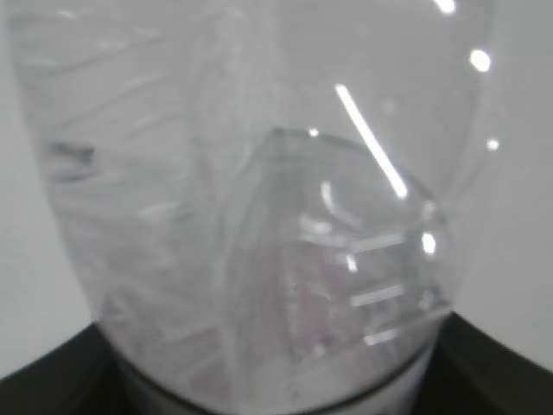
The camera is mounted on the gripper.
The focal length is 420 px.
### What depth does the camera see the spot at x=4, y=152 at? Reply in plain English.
Depth: 323 millimetres.

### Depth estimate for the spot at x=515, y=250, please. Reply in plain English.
Estimated at 297 millimetres.

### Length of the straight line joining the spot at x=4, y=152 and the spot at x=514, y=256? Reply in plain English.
Close to 379 millimetres.

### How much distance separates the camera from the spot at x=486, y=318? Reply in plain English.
Roughly 281 millimetres.

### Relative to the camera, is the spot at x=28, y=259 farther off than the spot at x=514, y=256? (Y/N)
N

